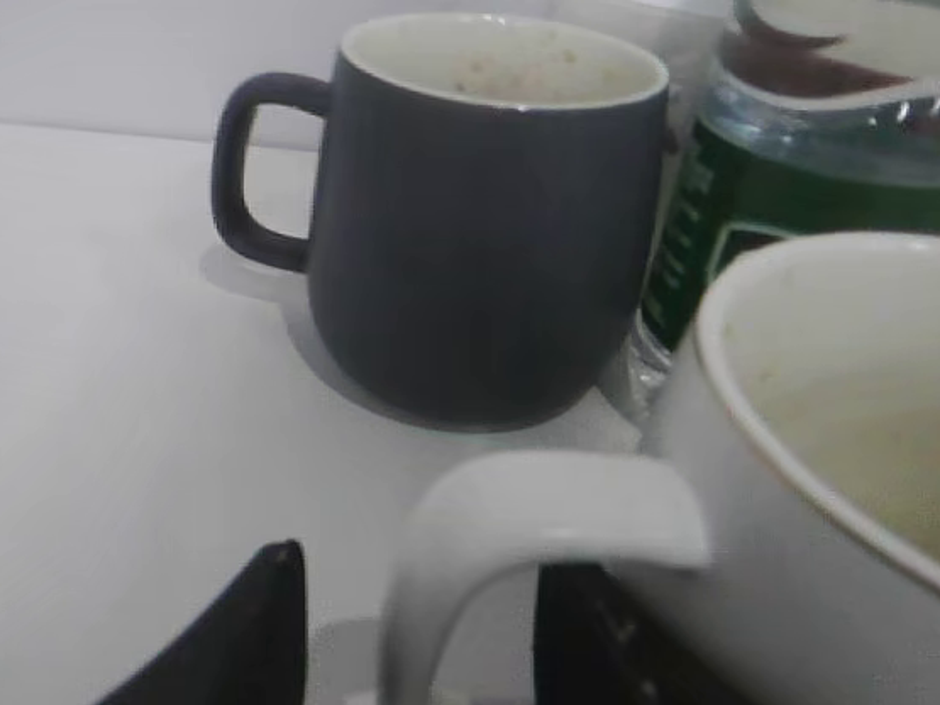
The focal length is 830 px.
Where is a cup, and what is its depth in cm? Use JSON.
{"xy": [771, 526], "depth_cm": 8.0}
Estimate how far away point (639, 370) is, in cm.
22.0
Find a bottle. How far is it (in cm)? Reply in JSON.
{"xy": [817, 136], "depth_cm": 16.5}
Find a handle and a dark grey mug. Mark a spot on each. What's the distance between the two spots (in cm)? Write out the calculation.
Handle: at (259, 244), depth ≈ 24.2 cm
Dark grey mug: at (475, 253), depth ≈ 18.1 cm
Gap in the image plane ≈ 5.8 cm
Depth gap = 24.2 − 18.1 = 6.1 cm
Distance = √(gap in the image plane² + depth gap²) = √(5.8² + 6.1²) = 8.4 cm
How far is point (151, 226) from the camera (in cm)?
29.1
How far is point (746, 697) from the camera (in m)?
0.080
